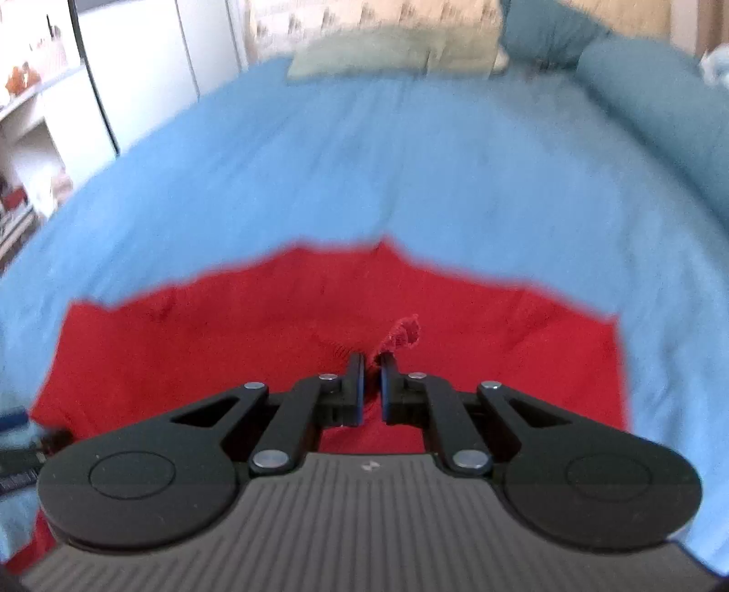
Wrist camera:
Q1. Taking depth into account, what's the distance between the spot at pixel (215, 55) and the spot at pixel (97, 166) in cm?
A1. 70.5 cm.

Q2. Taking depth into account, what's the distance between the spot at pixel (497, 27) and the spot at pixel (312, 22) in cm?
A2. 67.3 cm.

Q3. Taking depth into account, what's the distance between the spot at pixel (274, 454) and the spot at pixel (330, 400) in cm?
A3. 3.1 cm.

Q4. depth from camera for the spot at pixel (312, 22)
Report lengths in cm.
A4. 95.4 cm.

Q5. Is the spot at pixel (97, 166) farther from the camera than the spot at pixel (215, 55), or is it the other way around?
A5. The spot at pixel (215, 55).

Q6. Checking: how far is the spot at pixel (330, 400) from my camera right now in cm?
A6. 9.0 cm.

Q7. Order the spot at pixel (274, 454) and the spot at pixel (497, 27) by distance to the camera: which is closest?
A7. The spot at pixel (274, 454).

